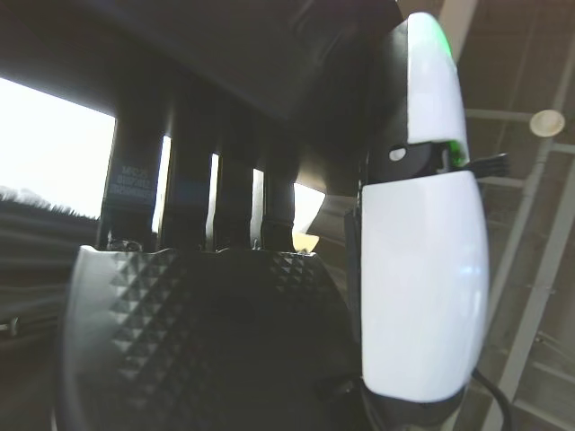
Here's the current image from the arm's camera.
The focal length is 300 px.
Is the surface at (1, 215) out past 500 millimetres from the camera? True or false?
False.
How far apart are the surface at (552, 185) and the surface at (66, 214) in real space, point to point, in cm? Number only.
254.1
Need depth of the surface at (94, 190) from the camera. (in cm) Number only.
32.4
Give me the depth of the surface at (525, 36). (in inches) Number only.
88.7
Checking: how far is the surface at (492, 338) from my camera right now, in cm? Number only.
207.4
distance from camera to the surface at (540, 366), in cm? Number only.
202.8
